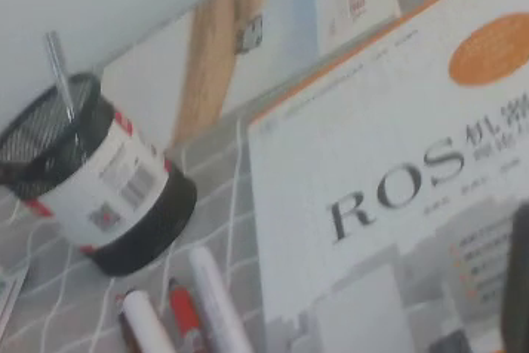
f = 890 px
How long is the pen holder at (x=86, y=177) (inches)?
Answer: 5
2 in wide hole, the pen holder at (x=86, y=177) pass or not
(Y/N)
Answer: N.
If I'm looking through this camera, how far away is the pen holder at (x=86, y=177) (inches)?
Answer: 20
